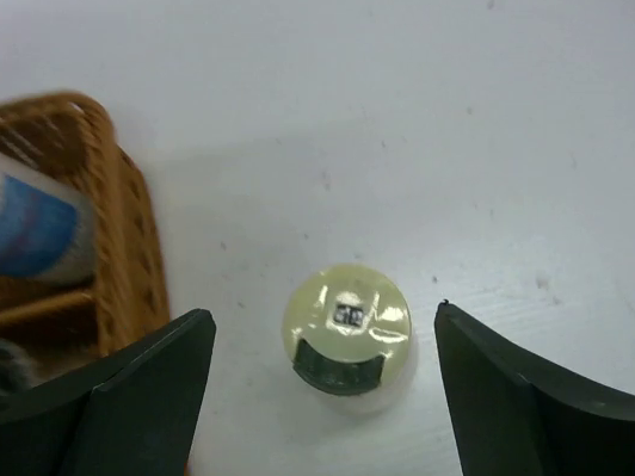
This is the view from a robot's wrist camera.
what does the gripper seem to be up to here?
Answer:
Lining up to grasp the round-topped container, or just releasing it.
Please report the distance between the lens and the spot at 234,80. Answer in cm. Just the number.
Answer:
34.3
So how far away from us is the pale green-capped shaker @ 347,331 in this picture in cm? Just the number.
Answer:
16.7
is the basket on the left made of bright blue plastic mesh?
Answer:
No, it's brown and looks woven.
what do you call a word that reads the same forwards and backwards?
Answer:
A palindrome.
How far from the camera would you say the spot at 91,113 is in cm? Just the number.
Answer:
27.0
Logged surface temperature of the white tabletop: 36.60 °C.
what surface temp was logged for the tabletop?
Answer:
The tabletop's logged surface temperature is 36.60 °C.
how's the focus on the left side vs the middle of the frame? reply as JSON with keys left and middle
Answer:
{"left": "blurry", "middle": "fairly sharp"}
